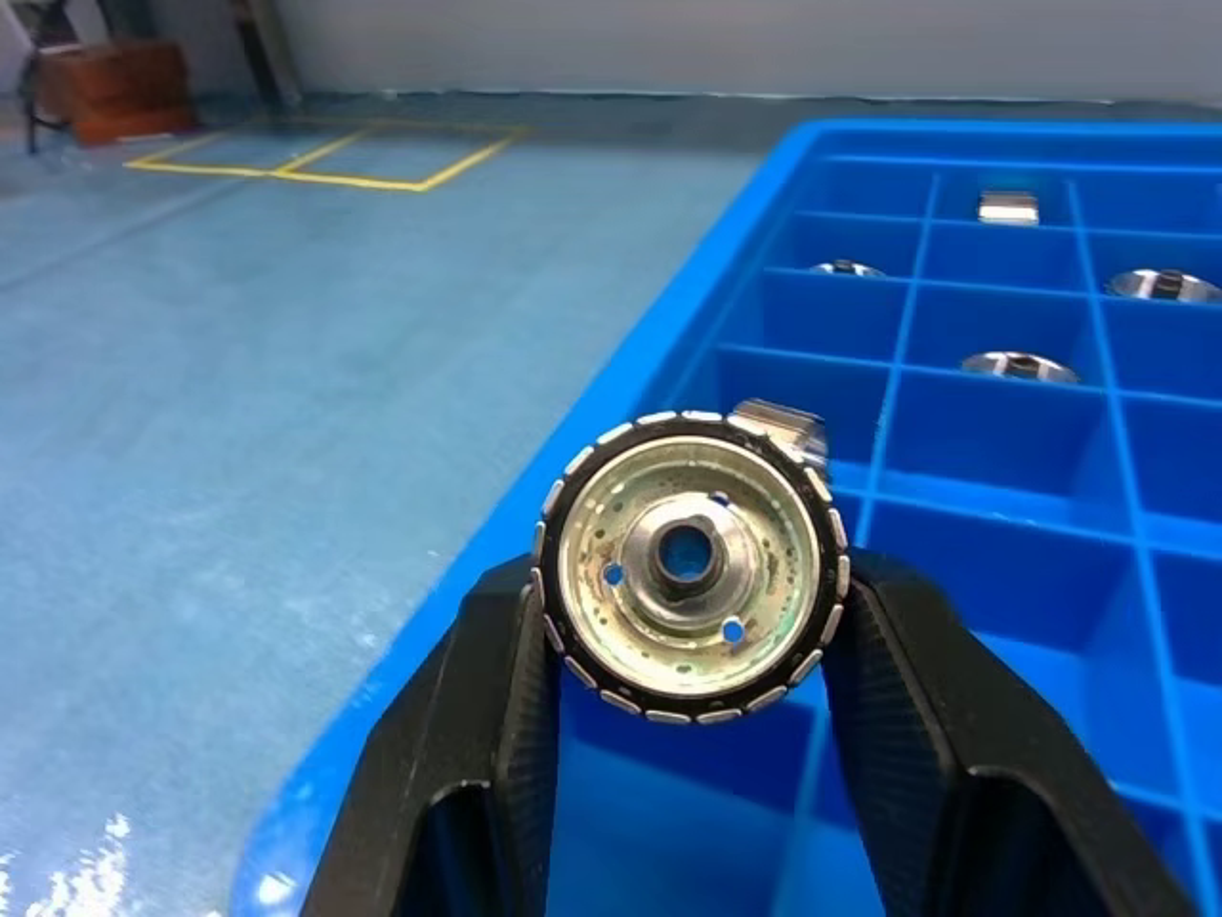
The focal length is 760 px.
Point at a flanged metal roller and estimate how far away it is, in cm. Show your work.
Location: (690, 577)
Edge pixels: (533, 588), (846, 547)
Span in pixels = sqrt((846 - 533)**2 + (588 - 547)**2) = 316 px
True span ~ 3.7 cm
Distance from the camera = focal length * true span / span in pixels = 760 * 3.7 / 316 = 8.9 cm
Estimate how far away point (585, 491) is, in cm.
9.6
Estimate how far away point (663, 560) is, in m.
0.09
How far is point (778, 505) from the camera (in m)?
0.09
